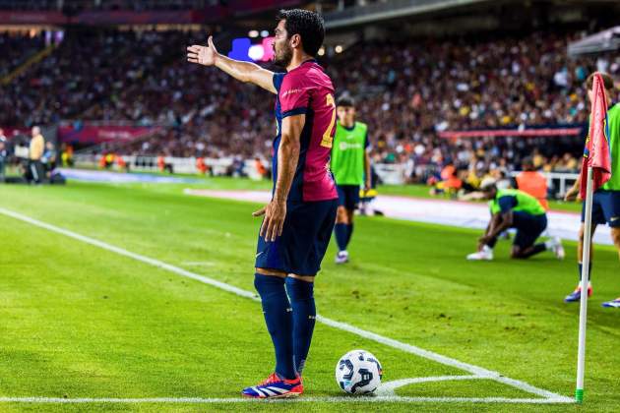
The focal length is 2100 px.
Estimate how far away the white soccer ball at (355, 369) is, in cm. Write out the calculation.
Endpoints: (334, 371), (381, 371)
Actual span ≈ 28.4 cm
Span in the image = 381 - 334 = 47 px
Depth = focal length * actual span / span in the image = 2100 * 28.4 / 47 = 1268.9 cm
